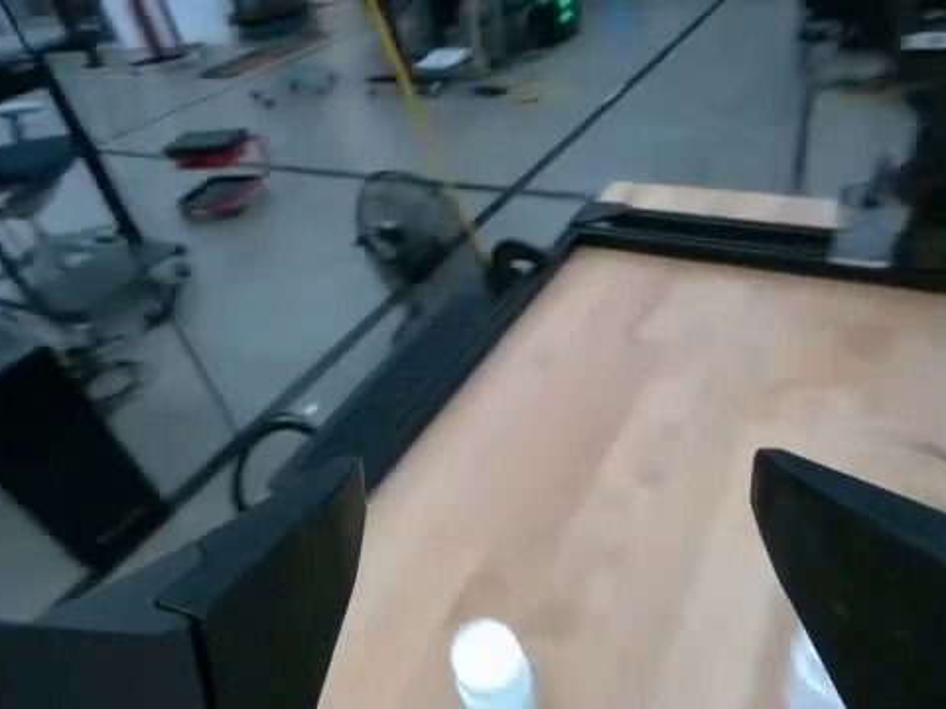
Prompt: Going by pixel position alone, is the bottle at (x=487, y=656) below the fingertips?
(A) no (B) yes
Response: B

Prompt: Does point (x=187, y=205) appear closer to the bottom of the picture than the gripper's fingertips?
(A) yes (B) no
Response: B

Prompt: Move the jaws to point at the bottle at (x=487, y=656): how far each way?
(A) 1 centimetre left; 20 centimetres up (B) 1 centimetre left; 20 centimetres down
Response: B

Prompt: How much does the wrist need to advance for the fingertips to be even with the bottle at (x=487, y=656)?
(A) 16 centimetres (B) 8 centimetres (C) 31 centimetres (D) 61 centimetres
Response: A

